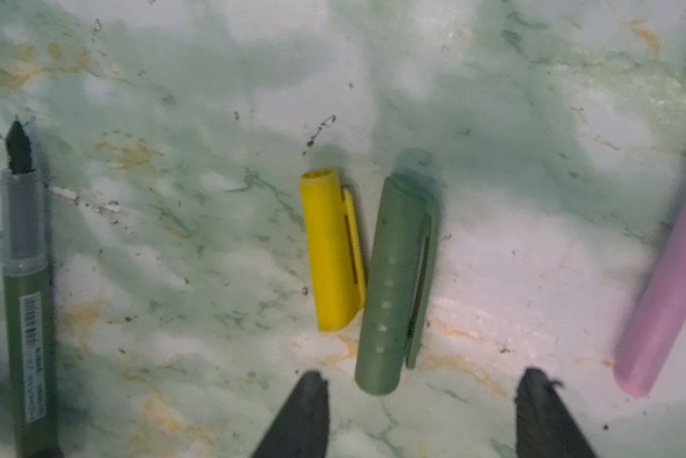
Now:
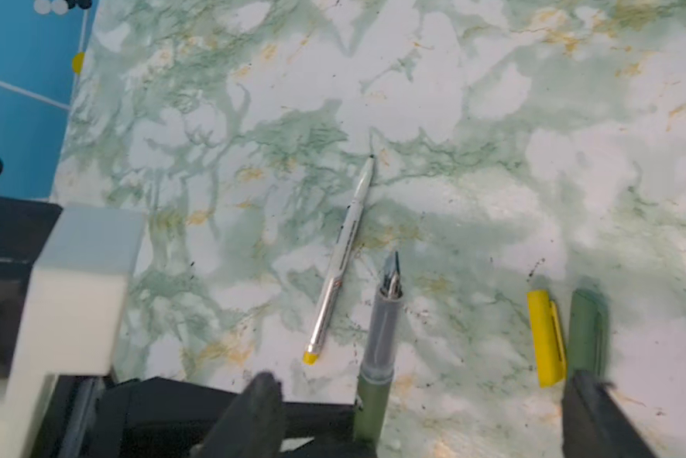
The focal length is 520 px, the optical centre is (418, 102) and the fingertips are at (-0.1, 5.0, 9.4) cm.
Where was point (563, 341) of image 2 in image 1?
[363, 255]
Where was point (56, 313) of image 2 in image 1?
out of view
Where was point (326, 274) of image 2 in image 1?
out of view
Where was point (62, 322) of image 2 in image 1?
out of view
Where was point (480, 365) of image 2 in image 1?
[219, 288]
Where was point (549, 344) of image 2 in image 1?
[338, 259]
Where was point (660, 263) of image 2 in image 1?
[536, 130]
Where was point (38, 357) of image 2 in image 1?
out of view
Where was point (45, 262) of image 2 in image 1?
out of view
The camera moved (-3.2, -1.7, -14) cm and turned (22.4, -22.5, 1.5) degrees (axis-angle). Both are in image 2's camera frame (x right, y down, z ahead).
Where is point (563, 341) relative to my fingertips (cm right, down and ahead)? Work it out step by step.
Match in image 1: (363, 255)
Lens distortion: small
Without the rotation = (363, 255) rotated by (-22.4, 22.5, -1.5) degrees = (595, 535)
Disparity in y = 535 - 341 = 194 px
Pixels from centre = 535 - 102 = 433 px
Depth = (focal length · move down - pixels from centre · move ahead) / disparity = (520 · (-1.7) - 433 · (-14)) / 194 = (-884 - (-6062)) / 194 = 5178 / 194 = 26.7 cm
Right of the camera ≈ 7.4 cm
Down from the camera ≈ 11.5 cm
From the fingertips = (right, down, depth) - fingertips = (7.4, 11.5, 26.7) - (-0.1, 5.0, 9.4) = (7.5, 6.5, 17.3) cm
Between the fingers? no
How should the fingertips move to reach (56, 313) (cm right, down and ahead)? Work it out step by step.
Match in image 1: out of view, so can't triangulate
Depth by eye ≈ 11.9 cm
Right of the camera ≈ -8.4 cm
Down from the camera ≈ 4.6 cm
From the fingertips = (right, down, depth) - fingertips = (-8.4, 4.6, 11.9) - (-0.1, 5.0, 9.4) = (-8.3, -0.4, 2.5) cm
Between the fingers? no
